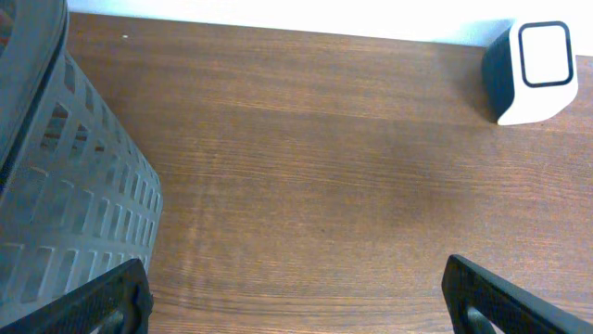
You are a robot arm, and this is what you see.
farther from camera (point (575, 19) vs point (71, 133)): point (575, 19)
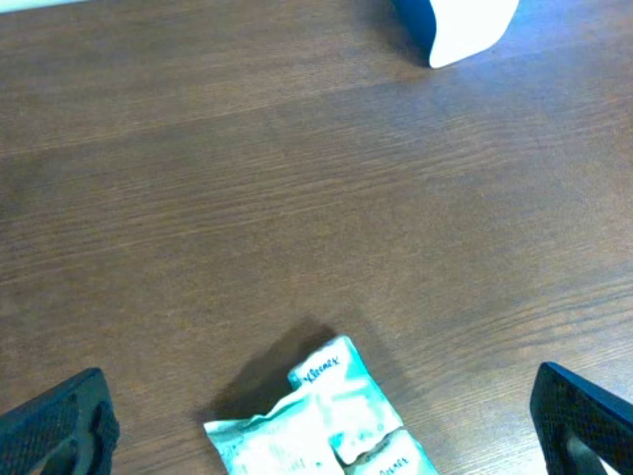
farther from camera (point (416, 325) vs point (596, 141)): point (596, 141)
